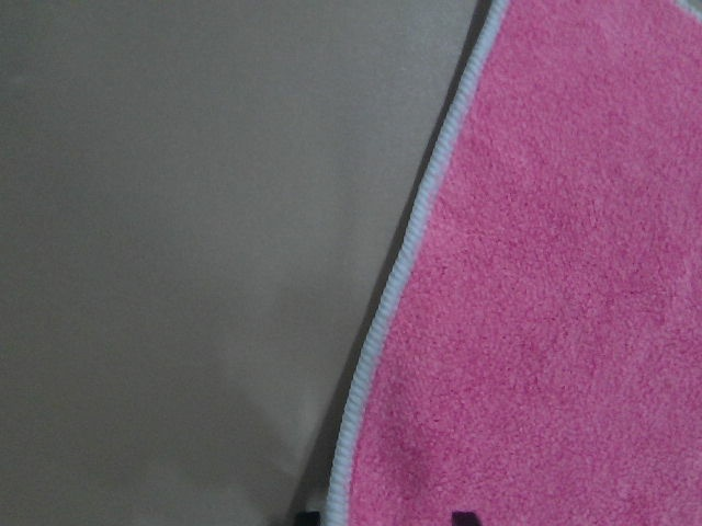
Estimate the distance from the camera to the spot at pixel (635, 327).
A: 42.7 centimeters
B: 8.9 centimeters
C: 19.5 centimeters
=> C
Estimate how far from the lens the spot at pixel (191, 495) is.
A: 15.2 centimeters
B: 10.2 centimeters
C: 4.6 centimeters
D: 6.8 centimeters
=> A
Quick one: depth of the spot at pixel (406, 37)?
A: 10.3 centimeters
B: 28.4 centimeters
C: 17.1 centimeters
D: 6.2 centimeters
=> C
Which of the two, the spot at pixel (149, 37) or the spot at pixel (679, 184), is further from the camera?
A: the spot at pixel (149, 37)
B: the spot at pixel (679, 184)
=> B
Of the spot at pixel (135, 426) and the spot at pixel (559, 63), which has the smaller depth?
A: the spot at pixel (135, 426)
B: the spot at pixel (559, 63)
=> A
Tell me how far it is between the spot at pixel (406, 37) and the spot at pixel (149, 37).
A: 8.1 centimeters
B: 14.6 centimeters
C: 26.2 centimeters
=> A
